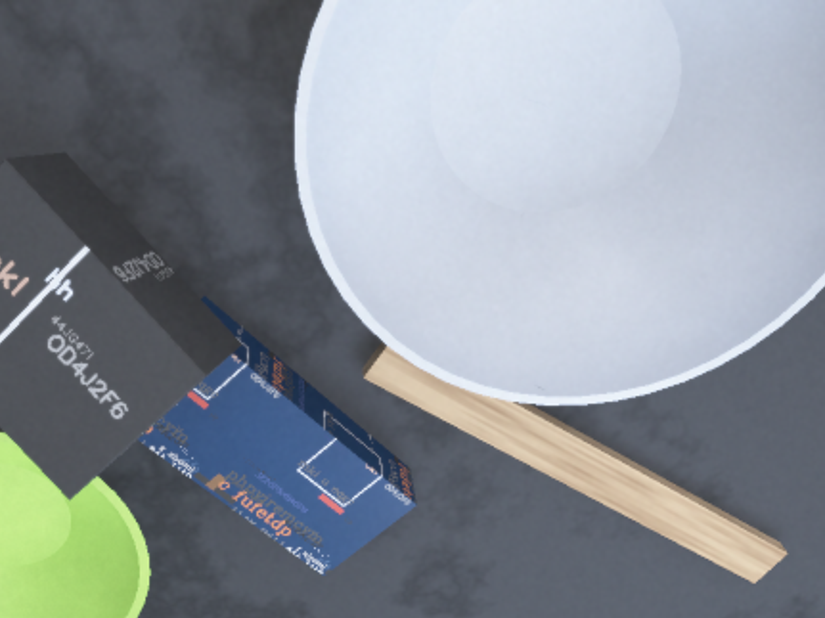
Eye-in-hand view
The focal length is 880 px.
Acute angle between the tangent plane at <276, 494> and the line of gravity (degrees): 90 degrees
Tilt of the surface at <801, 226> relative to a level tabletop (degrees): 67 degrees
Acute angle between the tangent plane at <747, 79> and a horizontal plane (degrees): 40 degrees
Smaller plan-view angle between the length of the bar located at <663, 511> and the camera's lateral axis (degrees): 35 degrees
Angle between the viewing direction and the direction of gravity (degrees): 28 degrees
